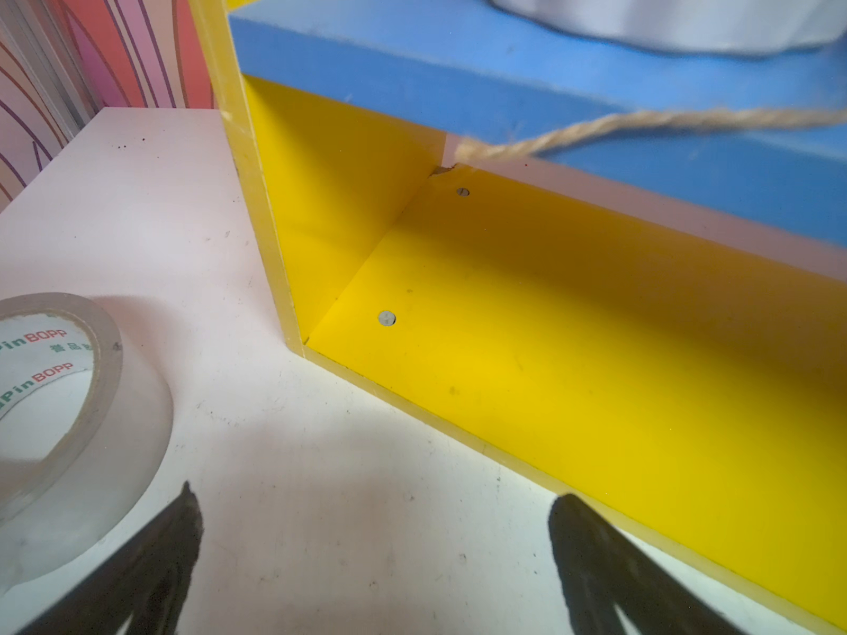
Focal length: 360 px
Turn the image a quarter turn counterclockwise. Which of the twine or the tape roll would then be further right? Answer: the tape roll
After a horizontal flip of the picture, would the twine sit further to the right or left than the tape roll? Answer: left
Does moving the tape roll rightward, as the camera sees it, eat into the gap between it and the twine? Answer: yes
